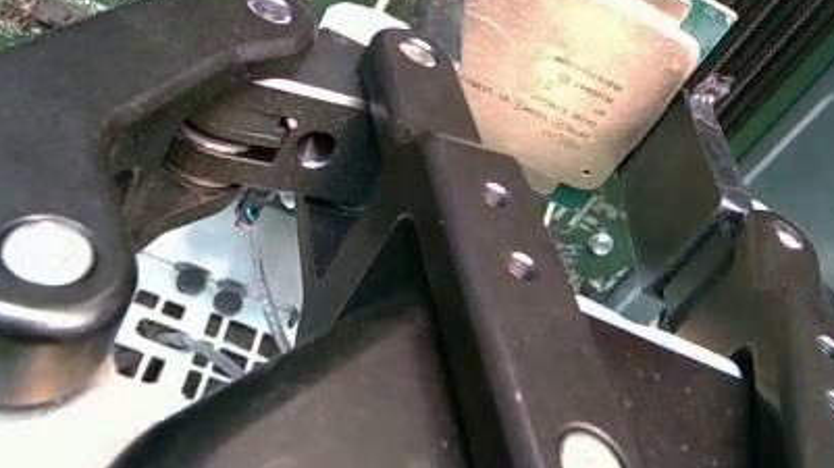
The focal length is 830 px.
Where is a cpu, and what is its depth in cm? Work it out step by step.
Position in the image: (589, 30)
Edges: (464, 1), (663, 109)
Size in pixels = sqrt((663 - 464)^2 + (109 - 1)^2) = 226 px
Actual size ≈ 4.0 cm
Distance = focal length * actual size / size in pixels = 830 * 4.0 / 226 = 14.7 cm
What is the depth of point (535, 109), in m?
0.14
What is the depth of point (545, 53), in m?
0.14
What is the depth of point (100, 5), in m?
0.23
